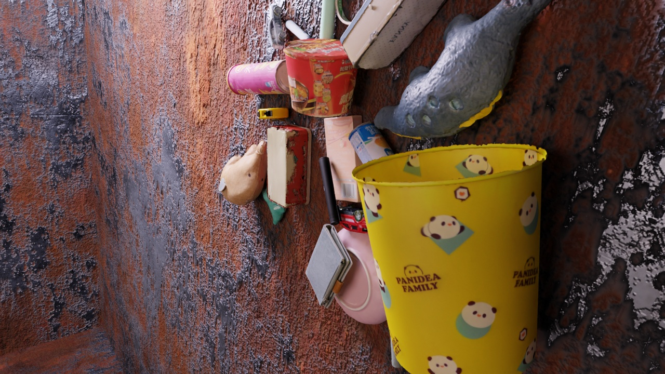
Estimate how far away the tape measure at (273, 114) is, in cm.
102.7
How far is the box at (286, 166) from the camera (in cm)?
100.9
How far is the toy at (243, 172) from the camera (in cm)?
113.4
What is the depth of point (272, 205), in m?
1.097
